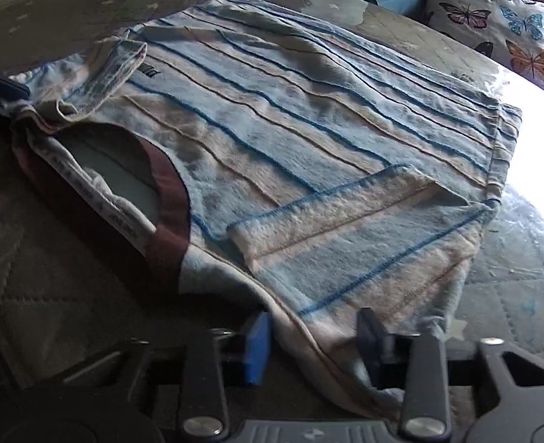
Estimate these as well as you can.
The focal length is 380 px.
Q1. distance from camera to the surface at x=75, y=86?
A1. Roughly 28.1cm.

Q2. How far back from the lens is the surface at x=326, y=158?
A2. Roughly 25.4cm.

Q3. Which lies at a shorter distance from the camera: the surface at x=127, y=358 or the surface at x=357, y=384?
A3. The surface at x=127, y=358.

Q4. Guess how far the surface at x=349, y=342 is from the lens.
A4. Roughly 16.1cm.

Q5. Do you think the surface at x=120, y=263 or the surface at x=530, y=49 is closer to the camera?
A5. The surface at x=120, y=263.

